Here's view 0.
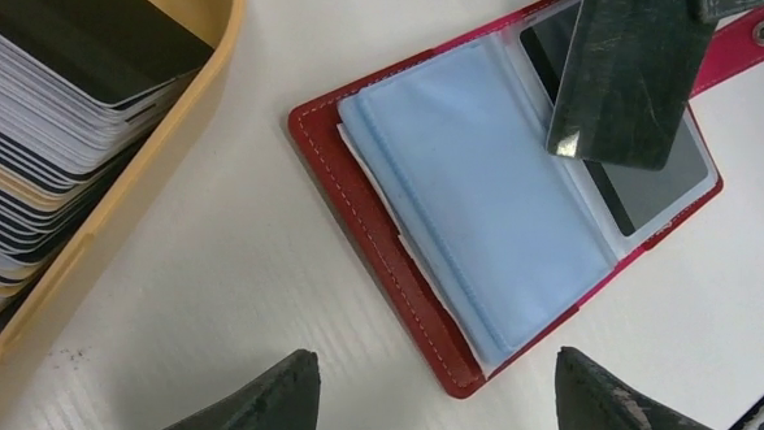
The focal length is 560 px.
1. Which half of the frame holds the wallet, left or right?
right
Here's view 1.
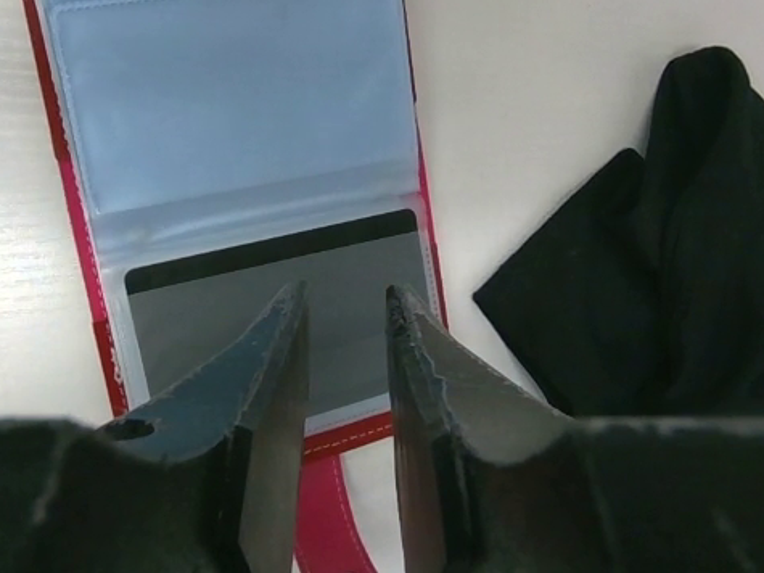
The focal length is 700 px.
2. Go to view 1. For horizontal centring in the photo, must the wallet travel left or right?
right
